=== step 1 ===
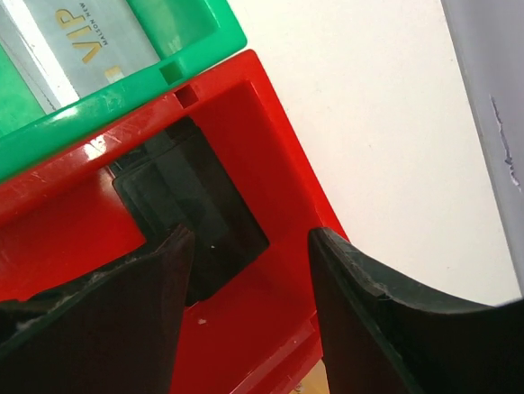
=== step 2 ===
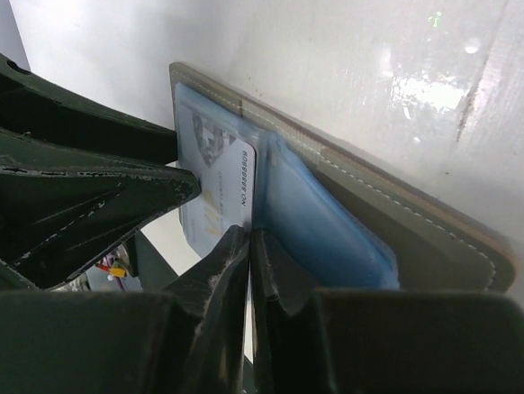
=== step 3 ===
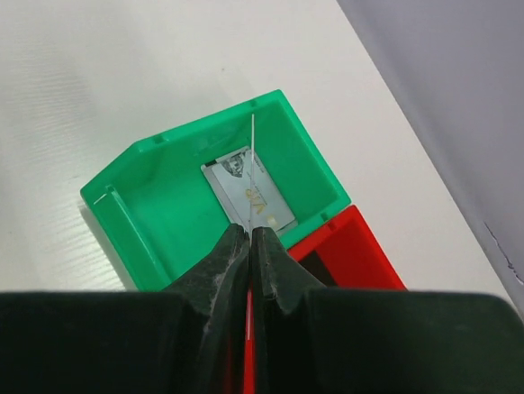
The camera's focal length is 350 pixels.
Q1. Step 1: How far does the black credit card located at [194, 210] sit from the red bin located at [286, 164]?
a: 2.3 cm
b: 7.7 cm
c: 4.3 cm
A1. b

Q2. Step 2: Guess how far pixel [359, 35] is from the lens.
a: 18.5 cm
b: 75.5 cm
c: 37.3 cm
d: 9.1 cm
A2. d

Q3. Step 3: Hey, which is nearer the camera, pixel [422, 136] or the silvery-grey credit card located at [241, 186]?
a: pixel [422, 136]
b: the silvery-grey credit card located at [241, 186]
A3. b

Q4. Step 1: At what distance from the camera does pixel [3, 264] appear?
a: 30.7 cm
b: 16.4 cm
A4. b

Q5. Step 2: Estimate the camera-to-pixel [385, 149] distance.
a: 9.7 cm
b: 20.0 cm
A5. a

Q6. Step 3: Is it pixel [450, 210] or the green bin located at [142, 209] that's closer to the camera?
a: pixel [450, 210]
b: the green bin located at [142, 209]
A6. b

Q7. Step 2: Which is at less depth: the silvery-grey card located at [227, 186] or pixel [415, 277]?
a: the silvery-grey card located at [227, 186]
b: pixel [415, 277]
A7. b

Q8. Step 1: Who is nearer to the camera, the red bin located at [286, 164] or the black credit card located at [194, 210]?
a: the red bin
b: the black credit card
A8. a

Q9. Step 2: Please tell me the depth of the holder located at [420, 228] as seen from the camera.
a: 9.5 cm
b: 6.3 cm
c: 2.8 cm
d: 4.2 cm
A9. a

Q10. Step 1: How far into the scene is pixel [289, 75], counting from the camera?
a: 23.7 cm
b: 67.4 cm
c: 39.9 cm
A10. a

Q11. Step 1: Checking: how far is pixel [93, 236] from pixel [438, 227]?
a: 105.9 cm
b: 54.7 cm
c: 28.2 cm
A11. c

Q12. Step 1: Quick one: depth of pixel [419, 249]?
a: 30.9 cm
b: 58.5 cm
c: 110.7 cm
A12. a

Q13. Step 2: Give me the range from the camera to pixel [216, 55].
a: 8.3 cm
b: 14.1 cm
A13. b

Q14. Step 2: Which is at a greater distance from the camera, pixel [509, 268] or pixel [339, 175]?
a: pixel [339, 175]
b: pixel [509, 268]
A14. a

